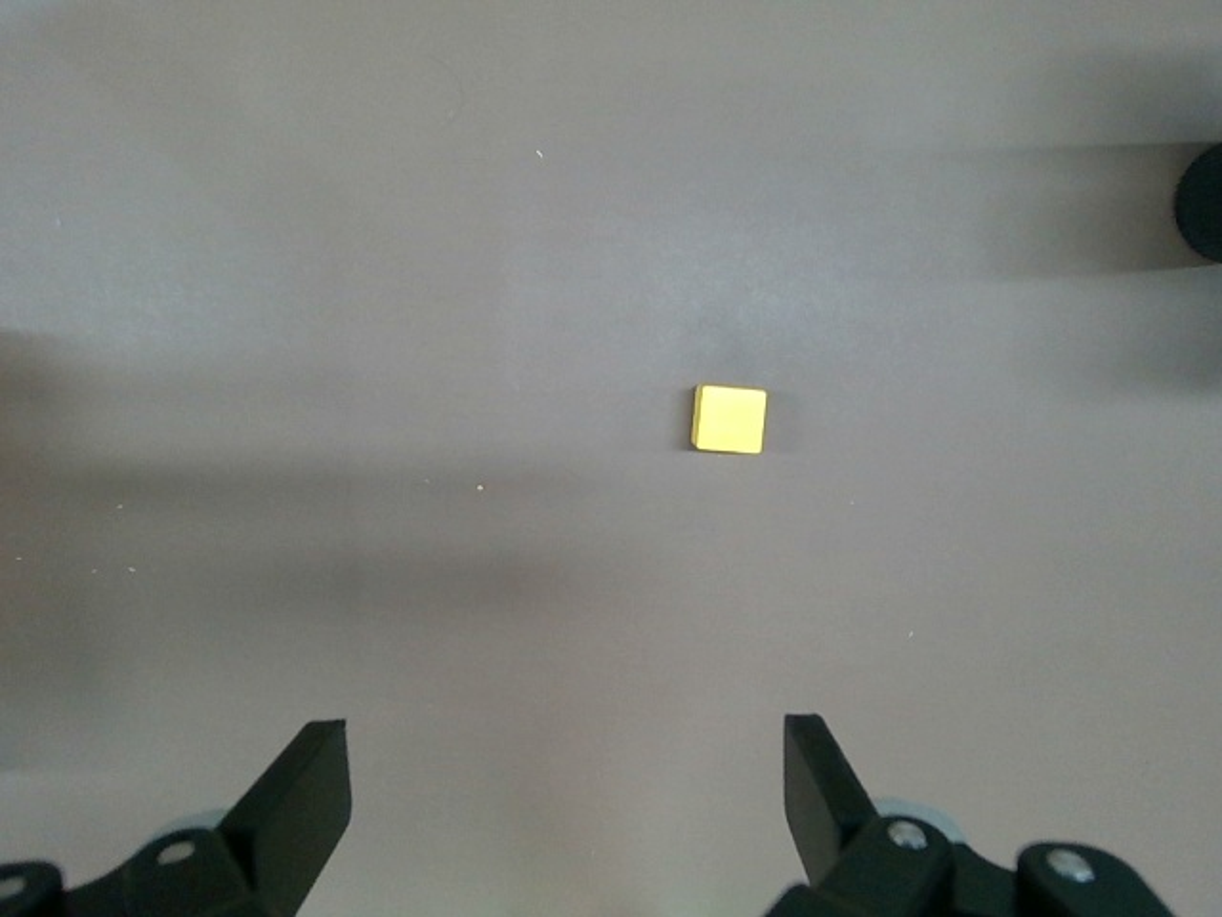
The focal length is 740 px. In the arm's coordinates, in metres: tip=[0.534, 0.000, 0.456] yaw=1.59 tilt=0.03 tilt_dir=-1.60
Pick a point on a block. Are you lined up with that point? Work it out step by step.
Block: at (730, 419)
Spot straight below the gripper: (613, 470)
Error right in the picture ≈ 0.092 m
Error up in the picture ≈ 0.043 m
Picture right, in the arm's axes = (cos(yaw), sin(yaw)) = (cos(1.59), sin(1.59)) = (-0.019, 1.000)
Picture up, in the arm's axes = (-sin(yaw), cos(yaw)) = (-1.000, -0.019)
Move = error right × picture right + error up × picture up = 0.092 × (-0.019, 1.000) + 0.043 × (-1.000, -0.019) = (-0.045, 0.091) m
Target = tip + move = (0.534, 0.000) + (-0.045, 0.091) = (0.489, 0.091) m
Length of the move = √((-0.045)² + 0.091²) = 0.102 m
Lined up (within 0.02 m)? 0.102 ≥ 0.02, so no
